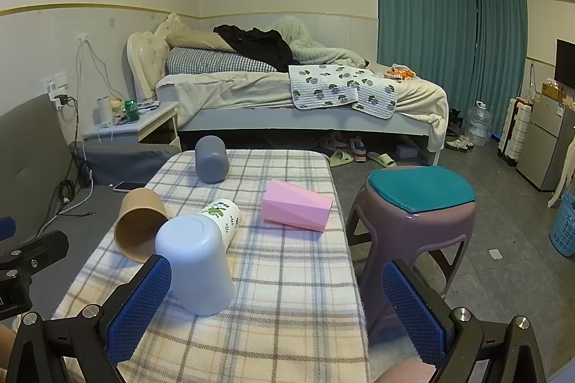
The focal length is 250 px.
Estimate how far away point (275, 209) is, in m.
0.367
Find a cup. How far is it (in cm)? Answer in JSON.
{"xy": [224, 212], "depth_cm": 33.6}
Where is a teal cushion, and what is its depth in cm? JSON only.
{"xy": [416, 189], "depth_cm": 55.7}
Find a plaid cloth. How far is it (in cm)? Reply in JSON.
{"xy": [278, 365], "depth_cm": 20.3}
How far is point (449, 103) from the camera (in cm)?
277.3
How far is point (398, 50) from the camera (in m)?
2.530
